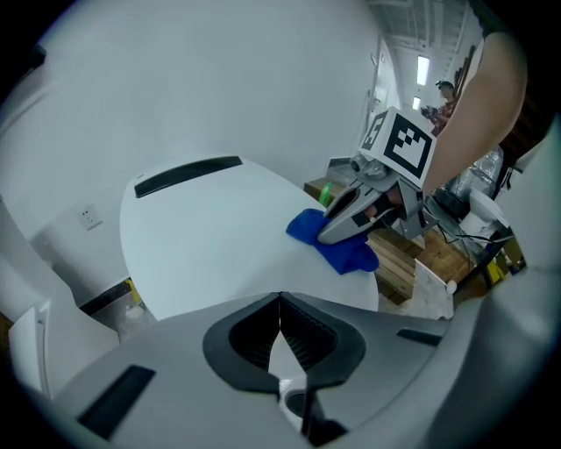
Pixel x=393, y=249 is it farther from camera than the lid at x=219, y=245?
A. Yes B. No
A. Yes

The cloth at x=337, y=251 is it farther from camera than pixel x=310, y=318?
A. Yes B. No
A. Yes

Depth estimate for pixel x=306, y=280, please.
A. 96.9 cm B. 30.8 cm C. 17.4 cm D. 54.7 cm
C. 17.4 cm

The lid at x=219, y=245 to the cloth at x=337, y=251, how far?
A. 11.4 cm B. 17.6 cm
B. 17.6 cm

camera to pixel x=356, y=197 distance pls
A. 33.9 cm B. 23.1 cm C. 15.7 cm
C. 15.7 cm

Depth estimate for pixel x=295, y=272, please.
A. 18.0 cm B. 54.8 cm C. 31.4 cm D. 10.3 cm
A. 18.0 cm

